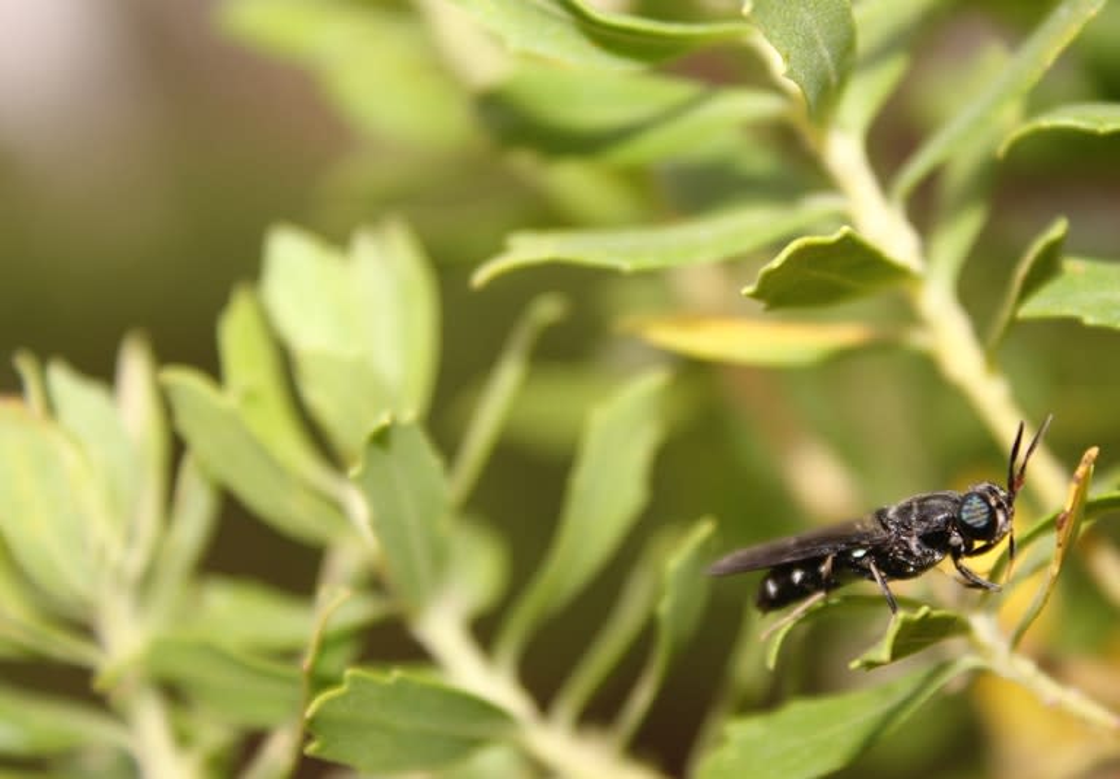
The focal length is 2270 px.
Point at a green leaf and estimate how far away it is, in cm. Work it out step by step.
Pixel: (664, 239)
Opposite edges: (471, 277), (839, 213)
Apparent size = √((839 − 471)² + (277 − 213)²) = 374 px
Real size ≈ 1.7 cm
Distance = focal length × real size / apparent size = 2270 × 1.7 / 374 = 10.3 cm
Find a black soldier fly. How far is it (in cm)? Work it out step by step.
Pixel: (890, 540)
Opposite edges: (709, 572), (1021, 487)
Apparent size = √((1021 − 709)² + (572 − 487)²) = 323 px
Real size ≈ 1.5 cm
Distance = focal length × real size / apparent size = 2270 × 1.5 / 323 = 10.5 cm
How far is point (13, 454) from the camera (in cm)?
10.4
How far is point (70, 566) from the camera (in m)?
0.109
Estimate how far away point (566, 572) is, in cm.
11.0
